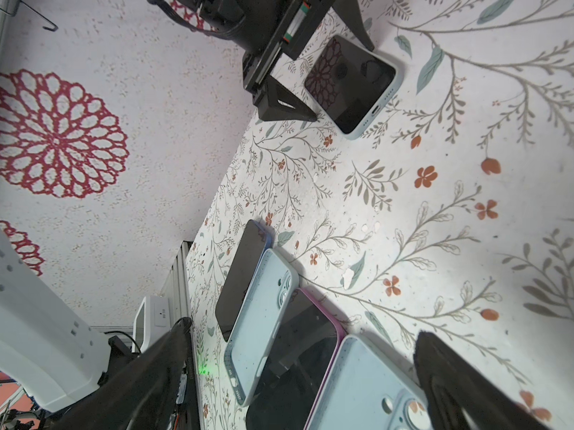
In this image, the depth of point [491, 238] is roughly 13 cm.
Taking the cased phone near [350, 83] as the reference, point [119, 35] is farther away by 16 cm.
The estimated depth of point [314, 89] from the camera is 31 cm.
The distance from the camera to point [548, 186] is 12 cm.
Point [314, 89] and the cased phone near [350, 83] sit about 6 cm from each other.
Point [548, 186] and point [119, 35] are 58 cm apart.
